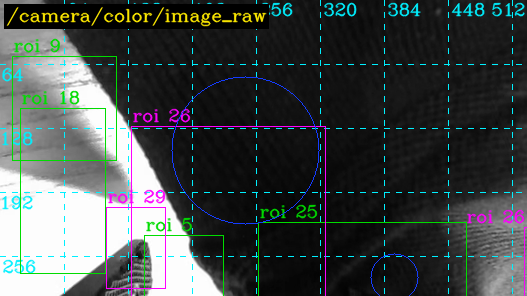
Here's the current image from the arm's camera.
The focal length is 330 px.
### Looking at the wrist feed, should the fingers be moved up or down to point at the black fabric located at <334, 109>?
up

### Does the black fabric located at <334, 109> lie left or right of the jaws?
right

